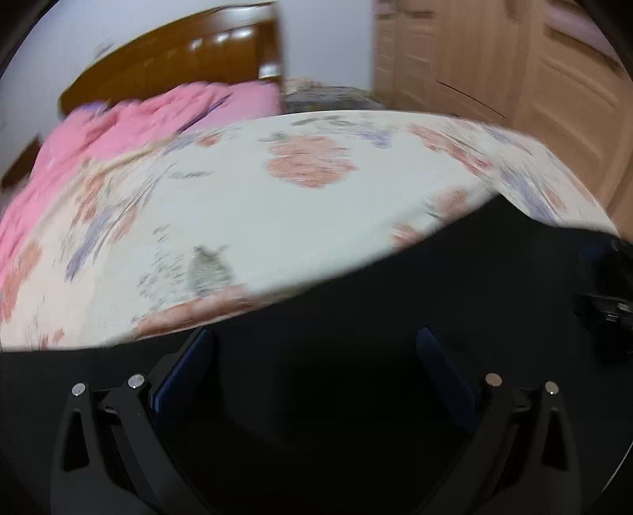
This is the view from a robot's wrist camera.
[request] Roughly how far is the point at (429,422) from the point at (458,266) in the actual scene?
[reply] around 8.0 centimeters
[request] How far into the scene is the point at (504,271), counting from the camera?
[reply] around 11.1 centimeters
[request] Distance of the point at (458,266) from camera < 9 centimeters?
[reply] no
